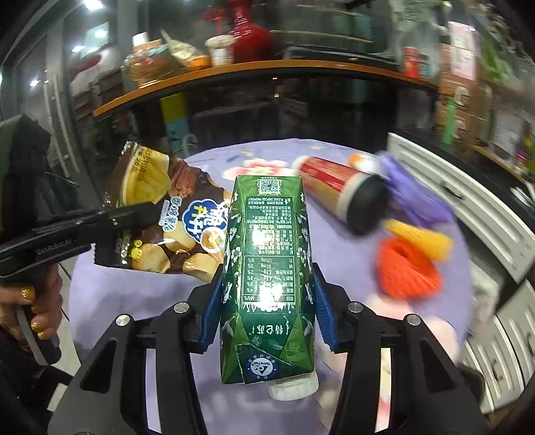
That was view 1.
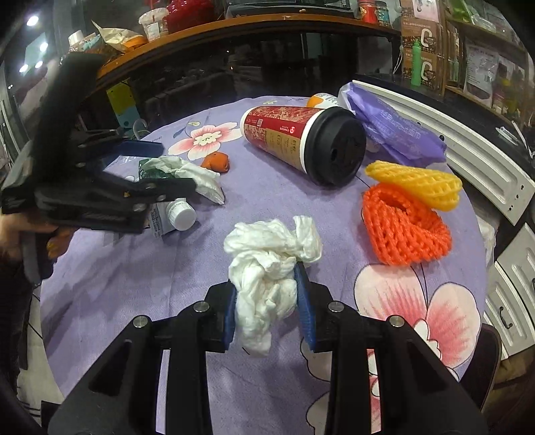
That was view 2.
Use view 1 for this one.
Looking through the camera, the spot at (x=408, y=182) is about 9.4 inches away.
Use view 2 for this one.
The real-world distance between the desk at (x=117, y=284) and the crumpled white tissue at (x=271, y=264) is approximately 7.5 inches.
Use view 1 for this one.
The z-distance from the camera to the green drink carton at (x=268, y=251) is 3.9 inches.
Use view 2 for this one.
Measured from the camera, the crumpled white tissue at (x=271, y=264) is 4.2 inches away.
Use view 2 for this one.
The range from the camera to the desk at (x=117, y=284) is 6.9 inches.
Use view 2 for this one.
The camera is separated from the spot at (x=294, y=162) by 8.4 inches.
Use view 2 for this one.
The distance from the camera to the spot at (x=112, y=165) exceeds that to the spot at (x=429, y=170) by 12.3 inches.
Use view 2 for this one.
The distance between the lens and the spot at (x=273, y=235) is 4.7 inches.
